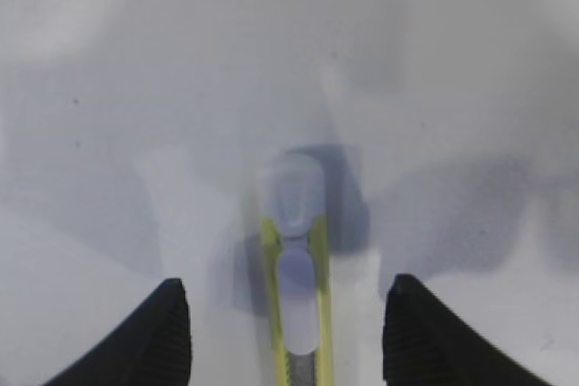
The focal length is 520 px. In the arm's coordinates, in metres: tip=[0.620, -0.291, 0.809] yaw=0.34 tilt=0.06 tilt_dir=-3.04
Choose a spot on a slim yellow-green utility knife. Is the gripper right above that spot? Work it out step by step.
Slim yellow-green utility knife: pixel (299, 373)
Going straight down, the gripper lands at: (283, 291)
Offset right in the picture: about 0.005 m
Offset up in the picture: about -0.025 m
Picture right, in the arm's axes = (cos(yaw), sin(yaw)) = (cos(0.34), sin(0.34)) = (0.943, 0.333)
Picture up, in the arm's axes = (-sin(yaw), cos(yaw)) = (-0.333, 0.943)
Move = offset right * picture right + offset up * picture up = 0.005 * (0.943, 0.333) + (-0.025) * (-0.333, 0.943) = (0.013, -0.022) m
Goal = tip + move = (0.620, -0.291) + (0.013, -0.022) = (0.633, -0.313) m
Length of the move = sqrt(0.013^2 + (-0.022)^2) = 0.026 m
Lined up (within 0.02 m)? 0.026 >= 0.02, so no
